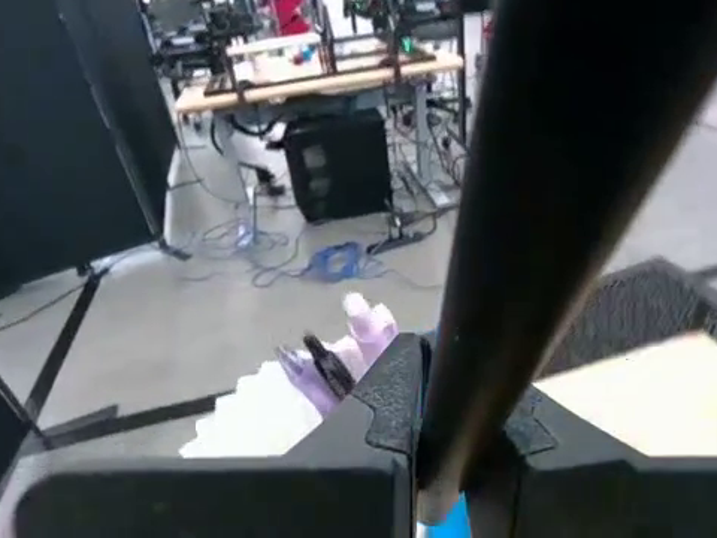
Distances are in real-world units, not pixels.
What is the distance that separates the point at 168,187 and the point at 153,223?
2.485 ft

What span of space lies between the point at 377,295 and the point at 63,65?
1648 mm

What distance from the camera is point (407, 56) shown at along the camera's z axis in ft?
7.123

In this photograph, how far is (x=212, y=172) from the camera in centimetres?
344.9

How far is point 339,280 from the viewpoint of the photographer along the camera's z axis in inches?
81.70

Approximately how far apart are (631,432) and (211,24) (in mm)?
2422

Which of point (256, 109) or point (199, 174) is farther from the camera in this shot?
point (199, 174)

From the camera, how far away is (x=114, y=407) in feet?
5.494

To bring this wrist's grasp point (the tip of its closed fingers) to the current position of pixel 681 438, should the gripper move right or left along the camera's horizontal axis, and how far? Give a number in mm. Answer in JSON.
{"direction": "right", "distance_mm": 182}

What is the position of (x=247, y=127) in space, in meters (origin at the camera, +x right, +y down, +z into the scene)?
(-0.515, -0.659, 2.300)

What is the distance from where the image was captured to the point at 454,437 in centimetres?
6.1

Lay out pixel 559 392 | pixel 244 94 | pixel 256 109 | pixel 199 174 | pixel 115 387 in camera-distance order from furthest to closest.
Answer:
1. pixel 199 174
2. pixel 256 109
3. pixel 244 94
4. pixel 115 387
5. pixel 559 392

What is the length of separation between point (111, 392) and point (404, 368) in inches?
75.51

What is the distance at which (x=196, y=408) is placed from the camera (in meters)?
1.603

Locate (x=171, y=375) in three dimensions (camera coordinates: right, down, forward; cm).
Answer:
(-66.3, 38.0, 175.8)

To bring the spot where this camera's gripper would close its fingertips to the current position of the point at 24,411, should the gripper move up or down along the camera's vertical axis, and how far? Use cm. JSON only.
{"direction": "down", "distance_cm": 42.6}

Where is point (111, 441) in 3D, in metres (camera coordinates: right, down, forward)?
(-0.769, 0.539, 1.549)

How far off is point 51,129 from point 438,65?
171.3cm

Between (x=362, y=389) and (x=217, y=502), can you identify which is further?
(x=362, y=389)

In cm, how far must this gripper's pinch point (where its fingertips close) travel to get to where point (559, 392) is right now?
25.6

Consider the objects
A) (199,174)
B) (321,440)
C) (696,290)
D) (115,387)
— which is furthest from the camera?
(199,174)

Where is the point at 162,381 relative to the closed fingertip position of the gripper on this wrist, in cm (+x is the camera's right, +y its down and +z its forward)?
(-70.6, 37.8, 163.4)

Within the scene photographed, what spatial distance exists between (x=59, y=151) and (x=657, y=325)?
2.439 metres

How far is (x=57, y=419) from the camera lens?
1.673 m

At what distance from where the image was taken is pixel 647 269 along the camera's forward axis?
0.909 m

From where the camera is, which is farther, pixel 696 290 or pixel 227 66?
pixel 227 66

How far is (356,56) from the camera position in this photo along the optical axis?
2.159 meters
